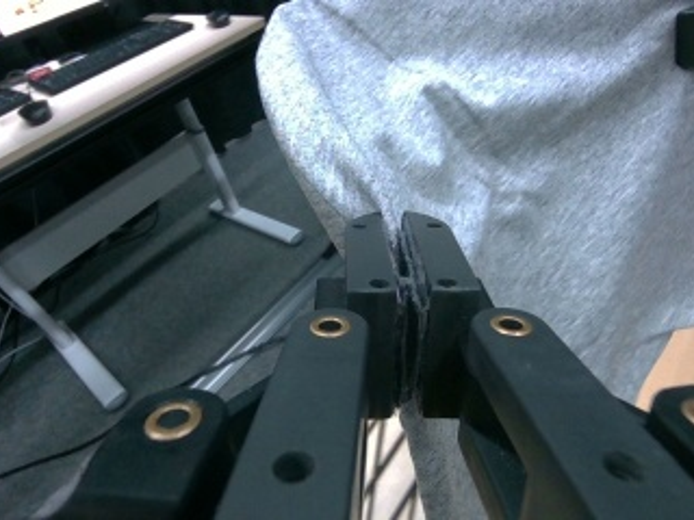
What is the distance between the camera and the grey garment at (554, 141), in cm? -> 18.1 centimetres
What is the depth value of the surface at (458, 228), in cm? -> 16.9 centimetres
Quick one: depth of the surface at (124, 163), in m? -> 1.773 metres
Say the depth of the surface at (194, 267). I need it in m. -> 1.763 metres
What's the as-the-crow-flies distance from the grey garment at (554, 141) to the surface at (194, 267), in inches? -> 67.4 inches
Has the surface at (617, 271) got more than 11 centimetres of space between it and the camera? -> yes
